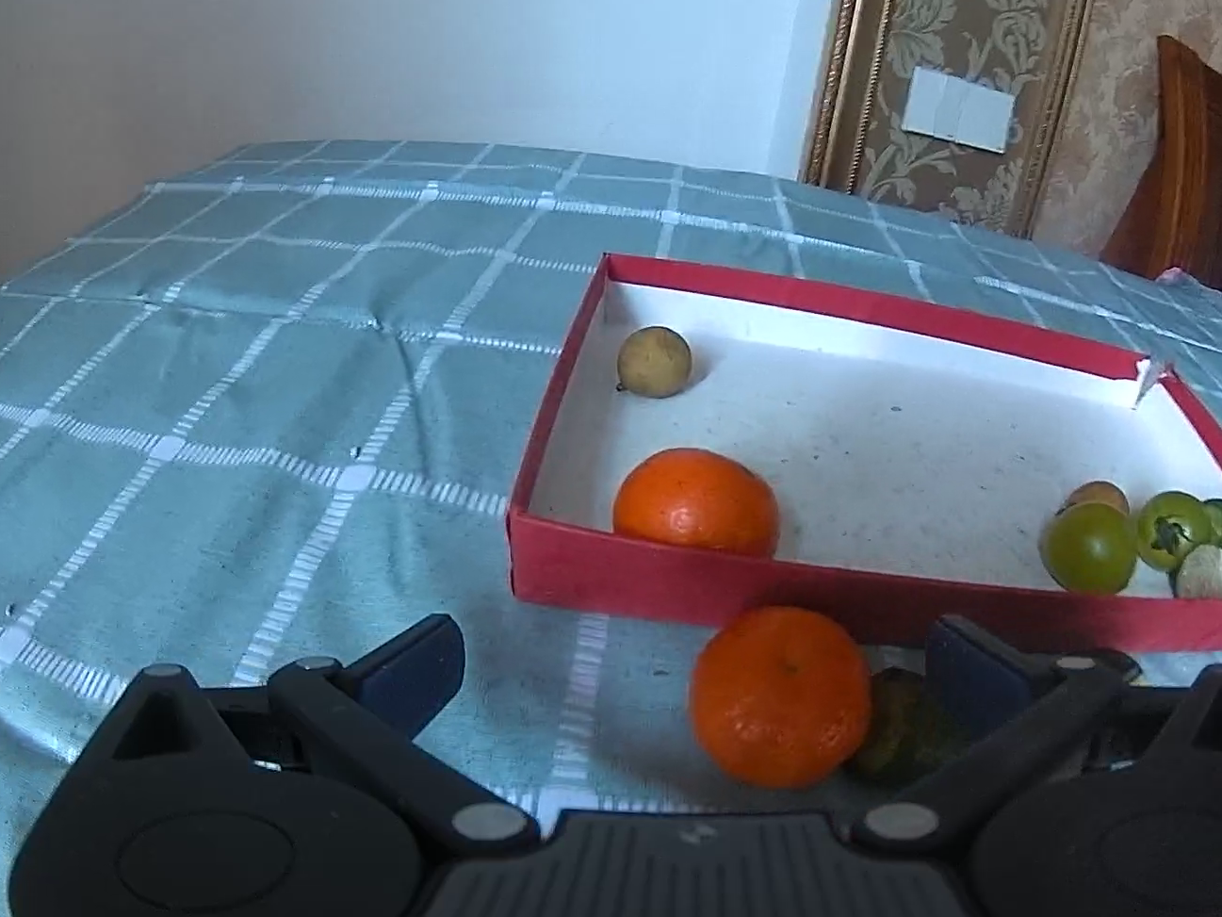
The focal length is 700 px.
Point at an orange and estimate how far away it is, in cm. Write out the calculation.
Pixel: (694, 499)
Edges: (618, 488), (777, 509)
Apparent size = sqrt((777 - 618)^2 + (509 - 488)^2) = 160 px
Actual size: about 4.3 cm
Distance from the camera = focal length * actual size / apparent size = 700 * 4.3 / 160 = 18.8 cm
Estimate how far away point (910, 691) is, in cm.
15.7
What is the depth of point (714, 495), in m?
0.18
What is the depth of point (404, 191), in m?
0.47
